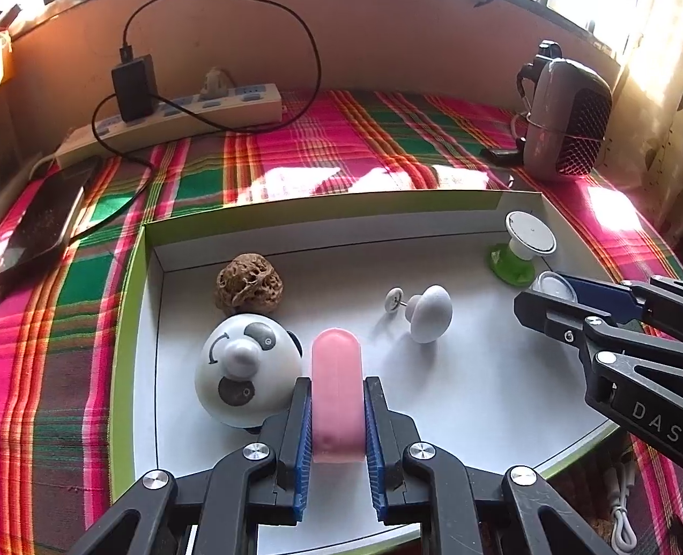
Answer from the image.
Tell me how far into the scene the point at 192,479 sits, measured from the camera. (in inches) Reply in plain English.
The point at 192,479 sits about 2.6 inches away.
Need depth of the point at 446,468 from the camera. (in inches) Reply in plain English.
2.6 inches from the camera.
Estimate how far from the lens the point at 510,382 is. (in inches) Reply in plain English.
Estimated at 5.4 inches.
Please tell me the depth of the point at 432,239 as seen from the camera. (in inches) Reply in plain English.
7.7 inches.
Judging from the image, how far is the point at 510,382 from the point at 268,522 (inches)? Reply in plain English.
Around 4.9 inches.
